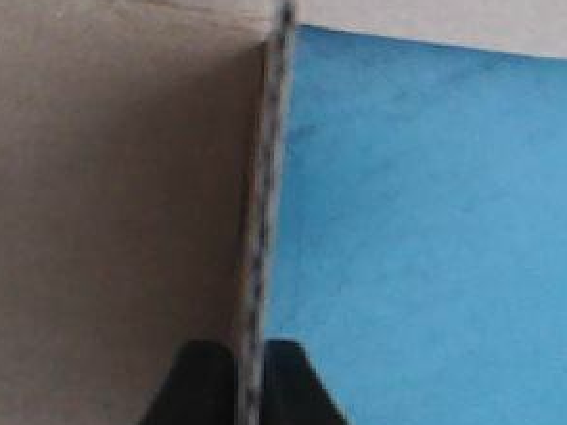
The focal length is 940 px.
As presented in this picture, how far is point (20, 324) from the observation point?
7.43 inches

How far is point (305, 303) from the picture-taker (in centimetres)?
19.9

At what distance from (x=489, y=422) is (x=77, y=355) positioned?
0.295 ft

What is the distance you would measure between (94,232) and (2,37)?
0.138 feet

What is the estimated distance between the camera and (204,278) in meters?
0.193

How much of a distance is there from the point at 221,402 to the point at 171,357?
0.096 meters

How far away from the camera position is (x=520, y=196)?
0.202m

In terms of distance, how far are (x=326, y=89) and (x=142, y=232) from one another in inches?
1.85

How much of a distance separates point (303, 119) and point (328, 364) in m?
0.052

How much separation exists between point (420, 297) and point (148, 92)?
0.235 ft

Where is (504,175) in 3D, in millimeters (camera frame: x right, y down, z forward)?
(46, -8, 200)

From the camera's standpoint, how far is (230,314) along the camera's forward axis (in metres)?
0.196

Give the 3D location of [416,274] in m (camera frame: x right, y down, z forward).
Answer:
(0.028, 0.013, 0.202)

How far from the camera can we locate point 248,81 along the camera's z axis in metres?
0.187

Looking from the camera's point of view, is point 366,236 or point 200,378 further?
point 366,236

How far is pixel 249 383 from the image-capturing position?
10.7cm

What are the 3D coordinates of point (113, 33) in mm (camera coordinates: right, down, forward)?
(-33, -35, 181)

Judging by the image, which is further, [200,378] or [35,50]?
[35,50]

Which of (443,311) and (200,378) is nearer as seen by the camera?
(200,378)

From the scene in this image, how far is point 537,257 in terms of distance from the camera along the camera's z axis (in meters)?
0.205

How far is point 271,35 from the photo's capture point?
0.611 feet
